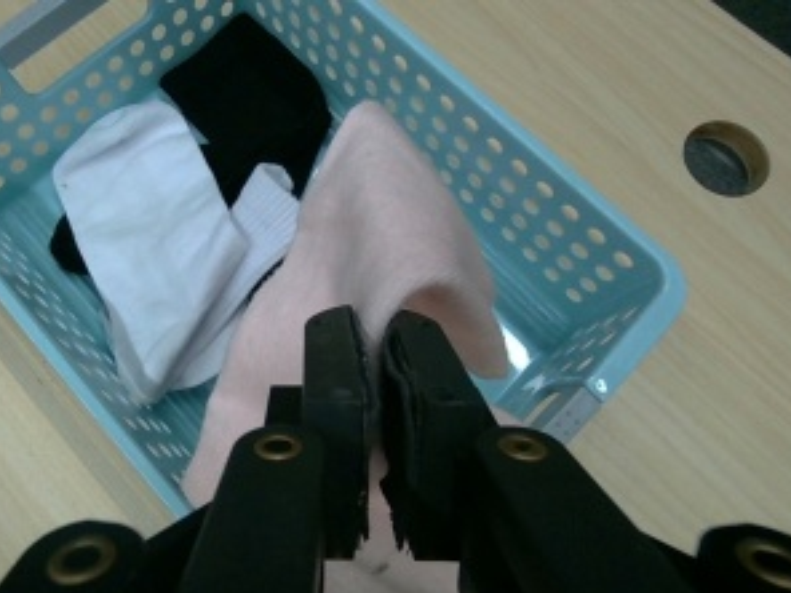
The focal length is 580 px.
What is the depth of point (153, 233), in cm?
30.0
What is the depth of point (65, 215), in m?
0.324
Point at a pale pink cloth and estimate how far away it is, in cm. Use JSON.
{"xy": [378, 255], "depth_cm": 11.2}
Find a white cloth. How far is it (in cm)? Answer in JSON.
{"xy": [153, 228], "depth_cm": 30.2}
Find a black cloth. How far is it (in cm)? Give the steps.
Pixel: (255, 92)
Endpoints: (206, 139), (313, 79)
Apparent span = √((313 - 206)² + (139 - 79)²) = 123 px
Physical span ≈ 7.1 cm
Distance from the camera = focal length × physical span / apparent span = 580 × 7.1 / 123 = 33.5 cm
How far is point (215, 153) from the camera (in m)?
0.324
